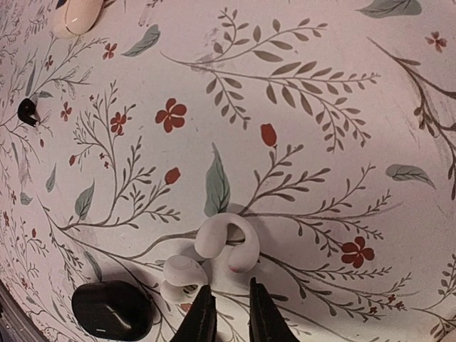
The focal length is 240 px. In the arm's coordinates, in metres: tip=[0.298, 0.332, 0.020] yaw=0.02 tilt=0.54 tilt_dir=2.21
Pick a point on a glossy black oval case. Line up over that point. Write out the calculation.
Glossy black oval case: at (111, 310)
Going straight down, the gripper lands at: (240, 282)
Gap right in the image ≈ -0.065 m
Gap up in the image ≈ -0.022 m
Image right, in the arm's axes = (cos(yaw), sin(yaw)) = (cos(0.02), sin(0.02)) = (1.000, 0.020)
Image up, in the arm's axes = (-sin(yaw), cos(yaw)) = (-0.020, 1.000)
Move = gap right × image right + gap up × image up = -0.065 × (1.000, 0.020) + (-0.022) × (-0.020, 1.000) = (-0.065, -0.023) m
Target = tip + move = (0.298, 0.332) + (-0.065, -0.023) = (0.233, 0.309) m
Length of the move = √((-0.065)² + (-0.023)²) = 0.069 m
Lined up already (within 0.02 m)? 0.069 ≥ 0.02, so no
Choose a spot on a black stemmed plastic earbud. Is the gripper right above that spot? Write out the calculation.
Black stemmed plastic earbud: at (27, 108)
Going straight down, the gripper lands at: (240, 282)
Gap right in the image ≈ -0.179 m
Gap up in the image ≈ 0.109 m
Image right, in the arm's axes = (cos(yaw), sin(yaw)) = (cos(0.02), sin(0.02)) = (1.000, 0.020)
Image up, in the arm's axes = (-sin(yaw), cos(yaw)) = (-0.020, 1.000)
Move = gap right × image right + gap up × image up = -0.179 × (1.000, 0.020) + 0.109 × (-0.020, 1.000) = (-0.181, 0.105) m
Target = tip + move = (0.298, 0.332) + (-0.181, 0.105) = (0.117, 0.437) m
Length of the move = √((-0.181)² + 0.105²) = 0.209 m
Lined up (within 0.02 m)? 0.209 ≥ 0.02, so no
